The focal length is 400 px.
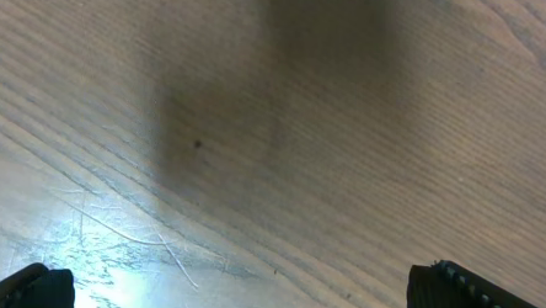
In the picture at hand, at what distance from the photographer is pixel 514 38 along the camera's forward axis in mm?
242

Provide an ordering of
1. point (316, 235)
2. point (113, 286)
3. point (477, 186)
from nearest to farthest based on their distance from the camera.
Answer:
point (113, 286) < point (316, 235) < point (477, 186)

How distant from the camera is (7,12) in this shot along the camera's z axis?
0.183 meters

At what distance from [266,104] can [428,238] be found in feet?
0.389

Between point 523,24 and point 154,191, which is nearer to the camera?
point 154,191

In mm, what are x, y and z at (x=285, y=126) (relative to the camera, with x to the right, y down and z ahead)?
(6, -15, 213)

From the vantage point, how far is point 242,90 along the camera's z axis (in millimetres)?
208

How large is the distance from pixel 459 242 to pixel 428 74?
0.317 ft

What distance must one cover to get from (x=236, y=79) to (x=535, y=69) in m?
0.178

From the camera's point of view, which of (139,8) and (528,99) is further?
(528,99)

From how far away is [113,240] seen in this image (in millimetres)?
196

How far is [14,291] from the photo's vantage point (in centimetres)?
7.6

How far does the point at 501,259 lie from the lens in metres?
0.242

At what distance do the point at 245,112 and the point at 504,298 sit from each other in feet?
0.499

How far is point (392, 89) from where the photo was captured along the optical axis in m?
0.226

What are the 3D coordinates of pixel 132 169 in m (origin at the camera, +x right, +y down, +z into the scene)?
(-0.071, 0.008, 0.197)

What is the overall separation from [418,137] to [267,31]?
10.3 centimetres

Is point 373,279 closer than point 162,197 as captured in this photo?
No

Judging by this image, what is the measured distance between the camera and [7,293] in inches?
2.91

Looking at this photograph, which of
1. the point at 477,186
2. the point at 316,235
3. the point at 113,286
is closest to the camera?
the point at 113,286

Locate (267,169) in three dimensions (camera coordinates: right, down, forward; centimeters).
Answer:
(-0.3, 0.8, 21.2)

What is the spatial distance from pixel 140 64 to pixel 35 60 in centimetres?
5.1

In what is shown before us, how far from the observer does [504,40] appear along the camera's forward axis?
0.241m
